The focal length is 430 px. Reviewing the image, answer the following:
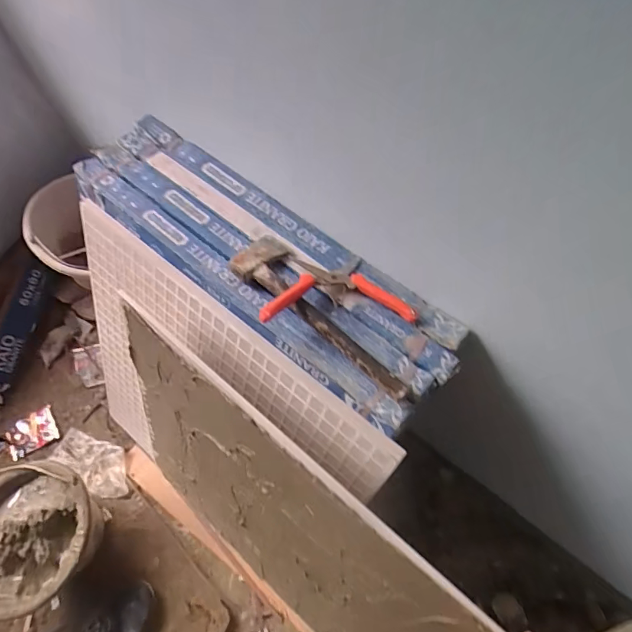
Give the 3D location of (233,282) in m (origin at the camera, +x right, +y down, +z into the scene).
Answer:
(-0.109, -0.045, 0.571)

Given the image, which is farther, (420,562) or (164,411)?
(164,411)

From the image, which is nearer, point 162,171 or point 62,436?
point 162,171

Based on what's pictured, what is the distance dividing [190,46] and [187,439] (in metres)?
0.560

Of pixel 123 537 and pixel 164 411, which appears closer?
pixel 164 411

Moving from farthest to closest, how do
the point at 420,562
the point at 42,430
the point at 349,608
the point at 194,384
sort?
the point at 42,430 → the point at 349,608 → the point at 194,384 → the point at 420,562

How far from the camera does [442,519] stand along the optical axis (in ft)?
3.029

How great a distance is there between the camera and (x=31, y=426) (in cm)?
102.7

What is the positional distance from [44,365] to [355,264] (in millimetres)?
910

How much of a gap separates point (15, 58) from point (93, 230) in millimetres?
439

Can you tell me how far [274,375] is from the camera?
552mm

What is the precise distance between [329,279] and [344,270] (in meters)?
0.032

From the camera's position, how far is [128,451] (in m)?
1.015

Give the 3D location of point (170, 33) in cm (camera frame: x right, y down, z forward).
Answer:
(-16.0, -31.0, 47.4)

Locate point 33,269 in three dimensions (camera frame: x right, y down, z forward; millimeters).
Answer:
(-690, -115, 1052)

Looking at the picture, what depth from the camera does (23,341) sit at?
1.065m

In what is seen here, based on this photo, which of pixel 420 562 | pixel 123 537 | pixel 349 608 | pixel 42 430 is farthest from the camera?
pixel 42 430

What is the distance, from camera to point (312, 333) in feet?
1.777

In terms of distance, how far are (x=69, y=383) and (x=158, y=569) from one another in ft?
1.619

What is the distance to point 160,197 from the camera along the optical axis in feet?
2.048

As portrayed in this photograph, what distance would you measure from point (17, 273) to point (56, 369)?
251 millimetres

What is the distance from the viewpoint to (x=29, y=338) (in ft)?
3.515

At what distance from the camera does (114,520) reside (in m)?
0.940
